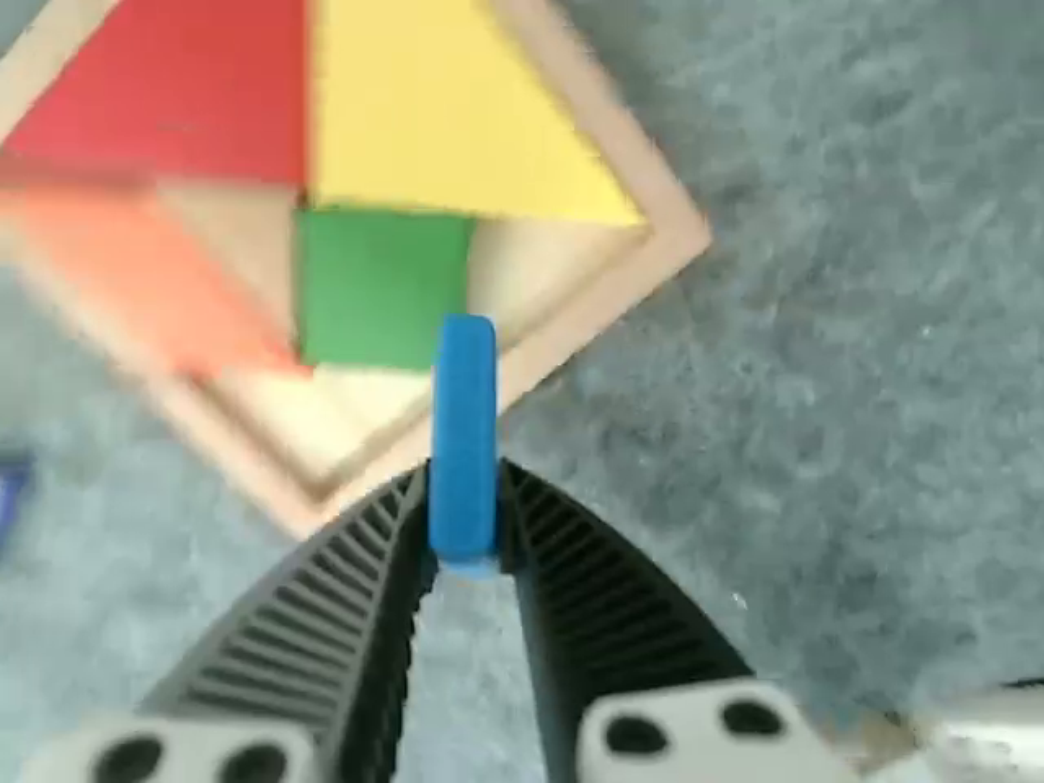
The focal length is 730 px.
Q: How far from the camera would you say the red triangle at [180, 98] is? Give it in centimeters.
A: I'd say 15.3 centimeters.
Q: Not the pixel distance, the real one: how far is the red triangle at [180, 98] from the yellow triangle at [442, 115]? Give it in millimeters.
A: approx 54 millimeters
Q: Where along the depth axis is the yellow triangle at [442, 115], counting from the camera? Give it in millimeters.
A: 151 millimeters.
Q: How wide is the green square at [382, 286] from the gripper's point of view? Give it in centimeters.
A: Best guess: 3.7 centimeters.
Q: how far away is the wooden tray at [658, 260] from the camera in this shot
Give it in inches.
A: 6.2 inches, roughly.
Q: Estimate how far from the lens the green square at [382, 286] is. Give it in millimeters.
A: 164 millimeters from the camera.
